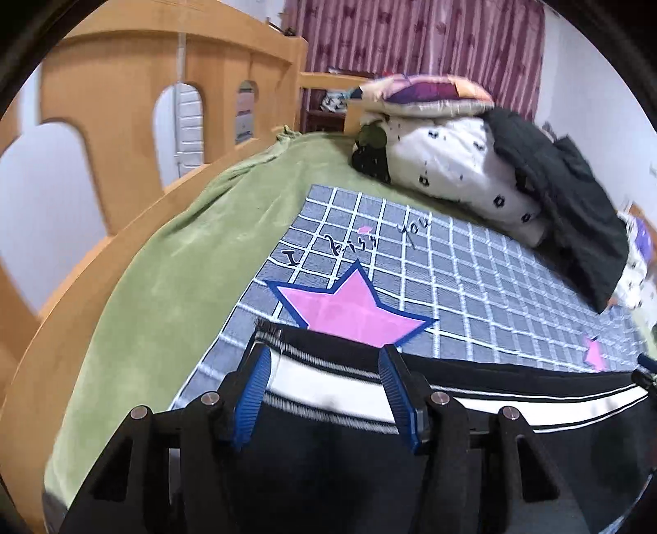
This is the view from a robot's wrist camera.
Question: Can you tell how far point (414, 324) is from the camera?
Answer: 26.2 cm

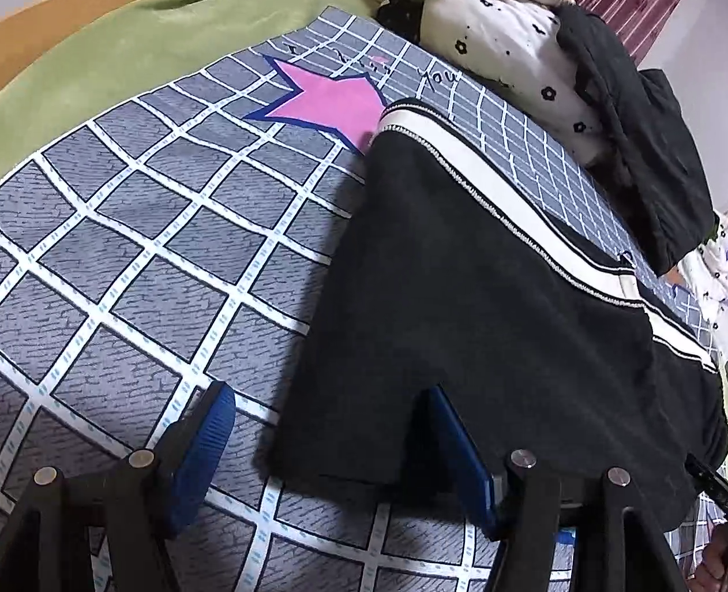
Question: Can you tell how far point (344, 157) is from the camera?
Answer: 22.8 cm

